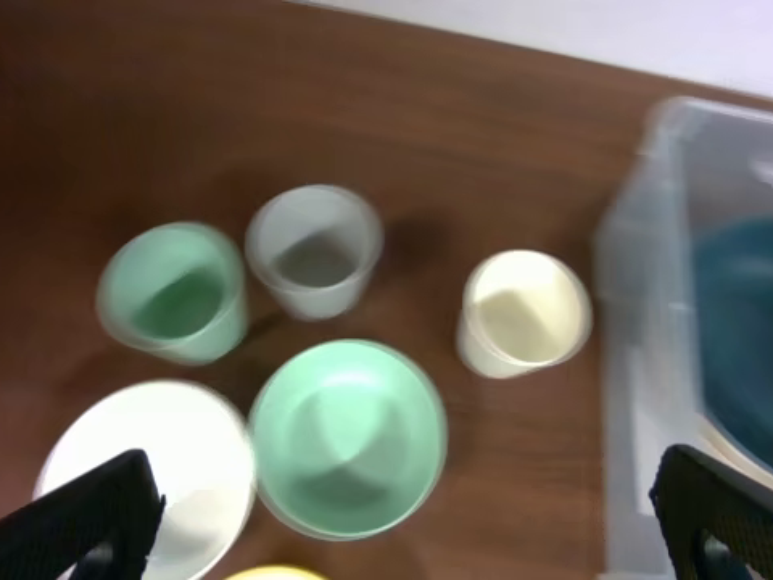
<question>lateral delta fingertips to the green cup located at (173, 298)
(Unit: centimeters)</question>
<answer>Left by 17.3 centimeters.</answer>
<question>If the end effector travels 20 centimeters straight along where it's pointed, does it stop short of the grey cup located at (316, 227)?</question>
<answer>Yes.</answer>
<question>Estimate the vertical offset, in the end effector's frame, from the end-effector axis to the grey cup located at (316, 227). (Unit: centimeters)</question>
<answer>Down by 5.5 centimeters.</answer>
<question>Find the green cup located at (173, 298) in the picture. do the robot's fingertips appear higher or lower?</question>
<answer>Lower.</answer>
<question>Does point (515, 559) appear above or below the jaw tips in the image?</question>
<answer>Below.</answer>
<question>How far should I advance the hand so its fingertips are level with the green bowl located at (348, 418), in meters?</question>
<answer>0.225 meters.</answer>
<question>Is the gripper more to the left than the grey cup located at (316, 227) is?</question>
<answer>No.</answer>
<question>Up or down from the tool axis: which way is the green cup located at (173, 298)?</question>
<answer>Down.</answer>
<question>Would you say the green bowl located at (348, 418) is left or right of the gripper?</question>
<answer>Left.</answer>
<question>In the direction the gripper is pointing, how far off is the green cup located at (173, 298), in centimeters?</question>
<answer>26.6 centimeters.</answer>
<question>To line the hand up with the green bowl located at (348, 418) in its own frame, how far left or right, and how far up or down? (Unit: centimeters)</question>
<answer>Left by 4.5 centimeters, down by 17.3 centimeters.</answer>
